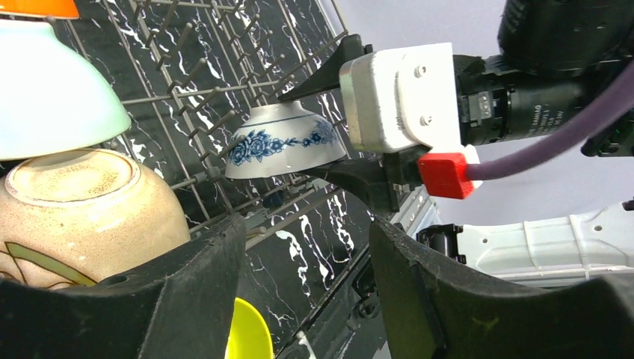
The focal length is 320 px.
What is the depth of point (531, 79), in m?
0.191
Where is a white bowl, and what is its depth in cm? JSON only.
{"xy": [291, 142], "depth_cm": 26.2}
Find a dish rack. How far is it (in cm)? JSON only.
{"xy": [199, 46], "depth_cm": 41.9}
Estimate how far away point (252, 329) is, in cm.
31.9
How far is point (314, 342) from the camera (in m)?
0.420
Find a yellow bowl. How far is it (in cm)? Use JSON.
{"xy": [250, 344], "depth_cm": 32.1}
